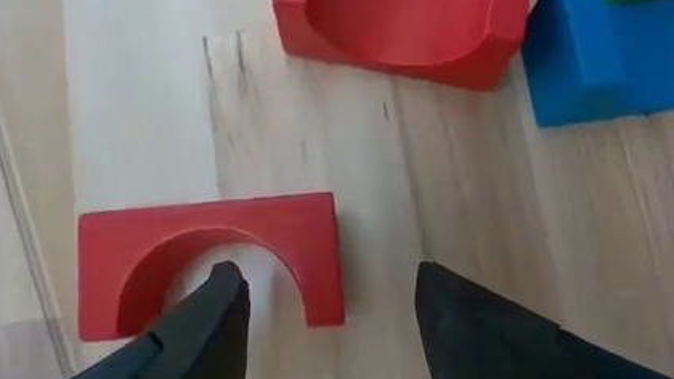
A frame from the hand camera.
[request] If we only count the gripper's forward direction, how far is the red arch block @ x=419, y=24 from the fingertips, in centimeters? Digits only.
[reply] 5
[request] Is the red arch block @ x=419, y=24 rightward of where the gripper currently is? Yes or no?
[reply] Yes
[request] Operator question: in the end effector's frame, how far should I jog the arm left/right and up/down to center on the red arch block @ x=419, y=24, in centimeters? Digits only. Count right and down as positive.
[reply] (3, -5)
